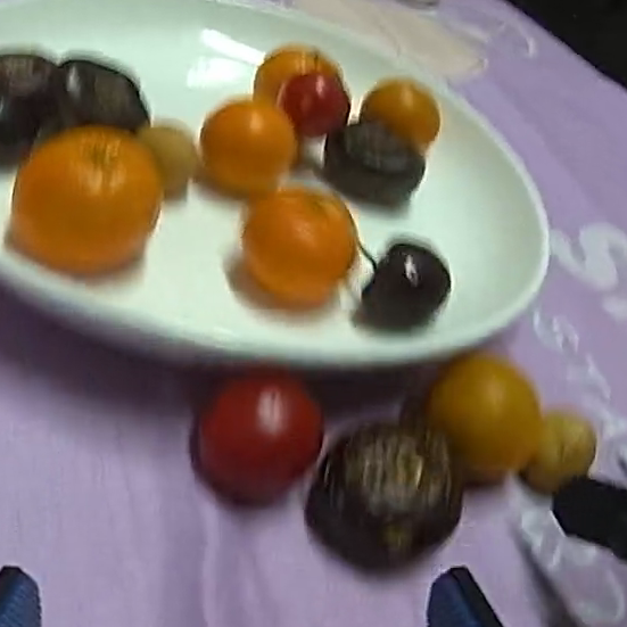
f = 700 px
Who's closer to the camera, the red tomato at (260, 435) or the white plate at (189, 44)? -> the red tomato
Distance, the red tomato at (260, 435) to the white plate at (189, 44)? Use meters. Roughly is fine. -> 0.24 m
Teleop here, how wide is the red tomato at (260, 435) so I can set the jaws? Use meters. Roughly is fine. -> 0.03 m
